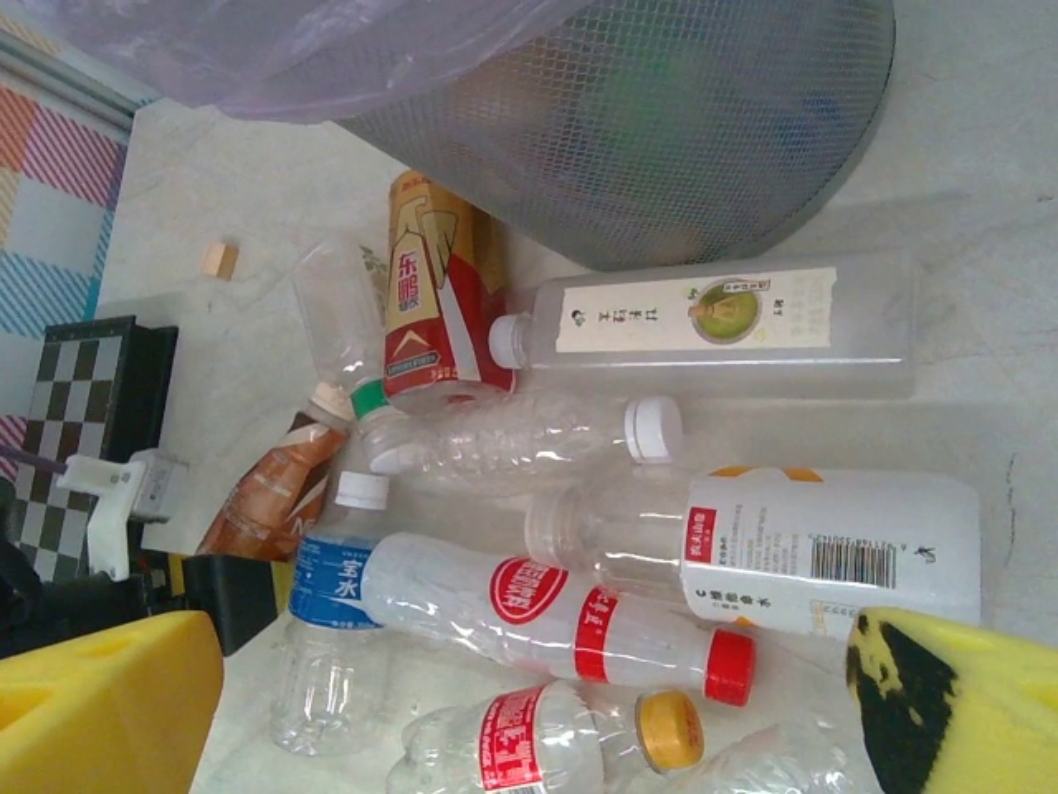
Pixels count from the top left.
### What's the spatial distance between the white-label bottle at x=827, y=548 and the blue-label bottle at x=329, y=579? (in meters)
0.263

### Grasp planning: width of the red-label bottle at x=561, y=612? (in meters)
0.048

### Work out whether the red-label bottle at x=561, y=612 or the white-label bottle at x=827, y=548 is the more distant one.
red-label bottle

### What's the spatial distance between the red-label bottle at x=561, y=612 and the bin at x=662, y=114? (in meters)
0.217

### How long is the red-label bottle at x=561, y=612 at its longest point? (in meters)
0.202

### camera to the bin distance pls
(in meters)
0.211

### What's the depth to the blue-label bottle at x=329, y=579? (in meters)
0.369

